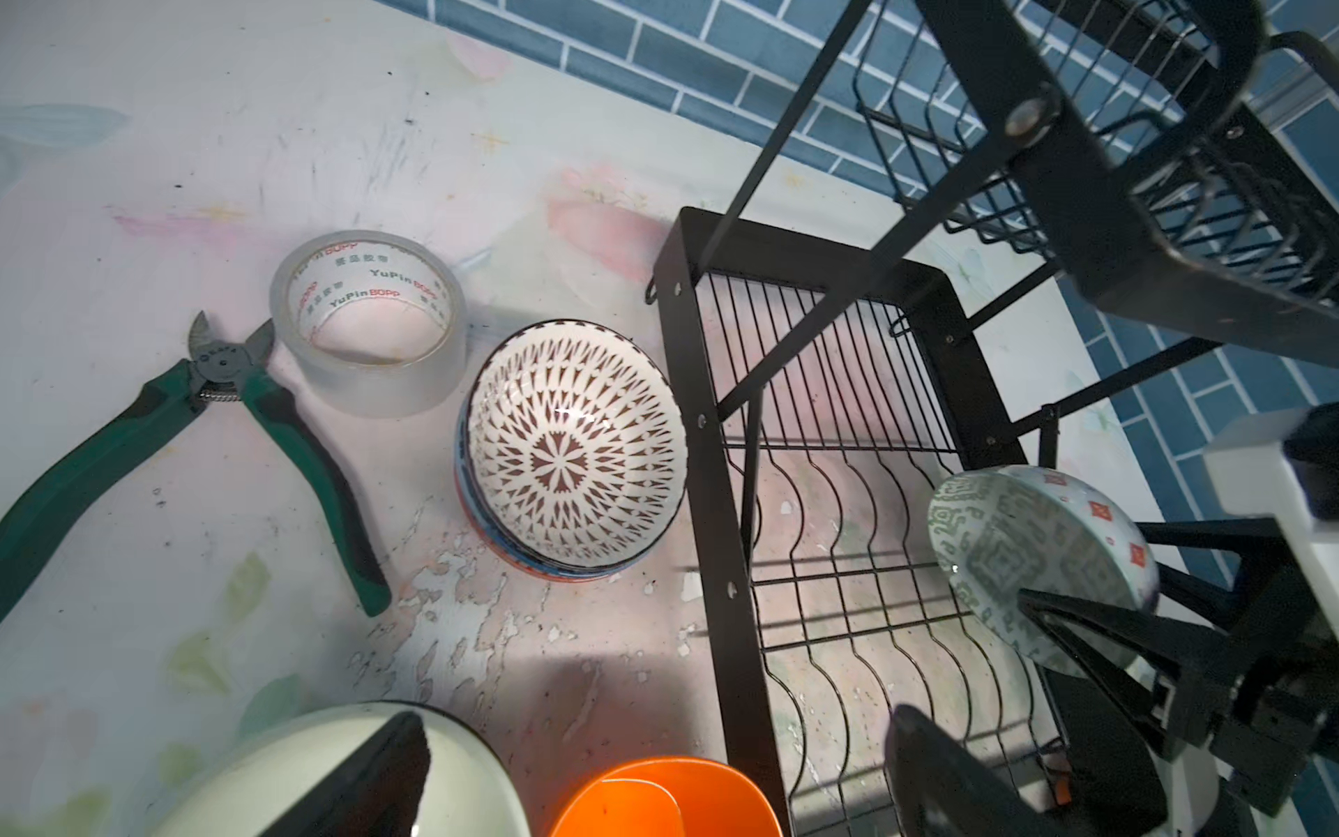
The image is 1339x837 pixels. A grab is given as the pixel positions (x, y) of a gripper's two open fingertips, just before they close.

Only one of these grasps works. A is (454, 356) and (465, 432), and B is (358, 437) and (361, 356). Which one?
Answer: B

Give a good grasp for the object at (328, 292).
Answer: [[428, 330], [481, 324]]

